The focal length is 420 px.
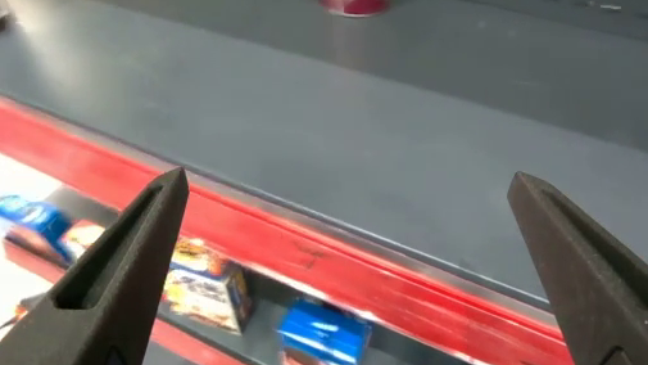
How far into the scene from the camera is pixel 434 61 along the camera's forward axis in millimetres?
372

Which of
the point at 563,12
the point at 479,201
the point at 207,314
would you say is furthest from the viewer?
the point at 207,314

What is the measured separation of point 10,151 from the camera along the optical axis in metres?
0.329

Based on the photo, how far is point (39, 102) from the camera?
31.7 centimetres

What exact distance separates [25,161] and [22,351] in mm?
326

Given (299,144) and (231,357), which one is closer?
(299,144)

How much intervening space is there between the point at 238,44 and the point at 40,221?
1.502ft

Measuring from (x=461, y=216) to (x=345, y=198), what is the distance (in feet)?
0.241

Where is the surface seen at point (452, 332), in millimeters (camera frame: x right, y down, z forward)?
(74, 87, 242)

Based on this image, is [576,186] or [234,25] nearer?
[576,186]

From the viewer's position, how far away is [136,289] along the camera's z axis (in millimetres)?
89

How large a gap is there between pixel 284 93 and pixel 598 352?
0.291 metres

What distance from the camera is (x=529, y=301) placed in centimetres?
22.1

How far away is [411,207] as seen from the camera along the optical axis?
0.269 m

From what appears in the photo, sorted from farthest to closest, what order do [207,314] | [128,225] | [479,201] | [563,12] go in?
[207,314]
[563,12]
[479,201]
[128,225]

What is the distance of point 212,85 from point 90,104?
0.092m

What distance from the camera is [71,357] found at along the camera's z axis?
0.218ft

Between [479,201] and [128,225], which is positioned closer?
[128,225]

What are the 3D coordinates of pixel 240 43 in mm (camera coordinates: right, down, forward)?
(-76, -126, 383)

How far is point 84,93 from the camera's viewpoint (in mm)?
328

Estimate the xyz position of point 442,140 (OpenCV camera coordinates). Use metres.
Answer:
(0.086, -0.030, 0.309)

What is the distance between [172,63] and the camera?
0.359 m

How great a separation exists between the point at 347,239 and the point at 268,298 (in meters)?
0.392
